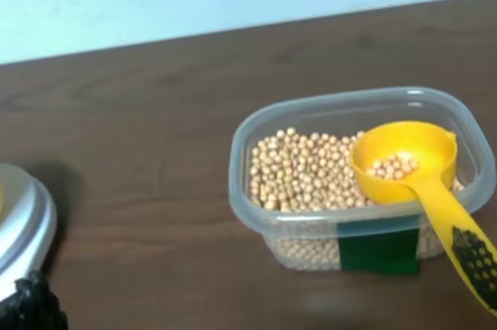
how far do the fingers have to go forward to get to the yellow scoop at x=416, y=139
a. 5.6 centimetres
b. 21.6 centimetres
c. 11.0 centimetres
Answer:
b.
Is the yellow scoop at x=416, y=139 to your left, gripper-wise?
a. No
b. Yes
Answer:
a.
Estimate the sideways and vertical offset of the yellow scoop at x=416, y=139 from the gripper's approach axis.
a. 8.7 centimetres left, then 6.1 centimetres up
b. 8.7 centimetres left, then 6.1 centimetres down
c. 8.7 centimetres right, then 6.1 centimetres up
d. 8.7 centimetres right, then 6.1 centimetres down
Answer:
d.
